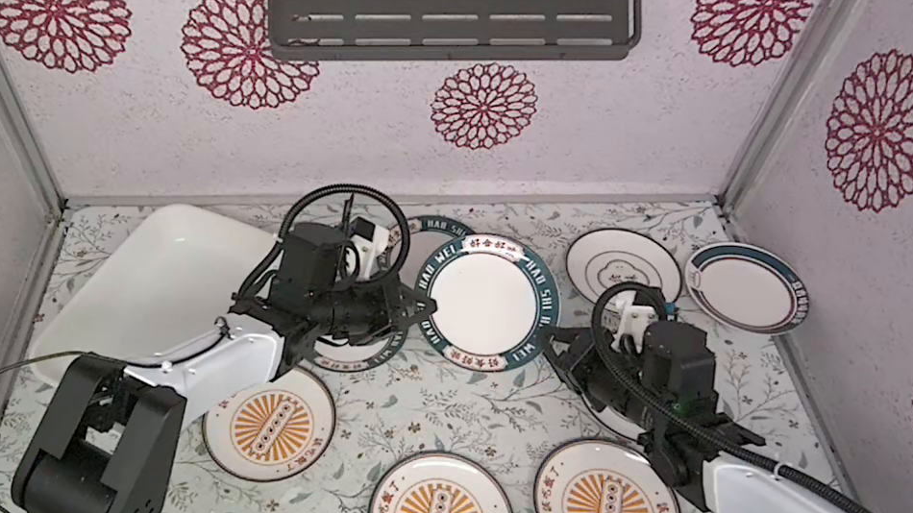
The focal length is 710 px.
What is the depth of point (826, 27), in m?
1.009
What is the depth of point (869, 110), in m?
0.965
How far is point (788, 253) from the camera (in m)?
1.142
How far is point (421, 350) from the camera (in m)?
1.051
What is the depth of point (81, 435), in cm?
55.1
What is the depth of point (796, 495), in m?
0.548
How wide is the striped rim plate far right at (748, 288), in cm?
18.1
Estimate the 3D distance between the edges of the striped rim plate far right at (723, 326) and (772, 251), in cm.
17.2
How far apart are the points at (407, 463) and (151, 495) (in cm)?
46.3
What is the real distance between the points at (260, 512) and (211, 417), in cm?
14.8
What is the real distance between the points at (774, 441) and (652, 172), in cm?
50.2
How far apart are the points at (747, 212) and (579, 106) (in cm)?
38.9
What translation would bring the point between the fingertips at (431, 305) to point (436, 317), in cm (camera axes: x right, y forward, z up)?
0.6, -1.1, -1.4
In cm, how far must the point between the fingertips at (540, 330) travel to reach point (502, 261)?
10.1
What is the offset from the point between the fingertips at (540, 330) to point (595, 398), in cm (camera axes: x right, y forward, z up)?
4.0, -8.5, -6.7
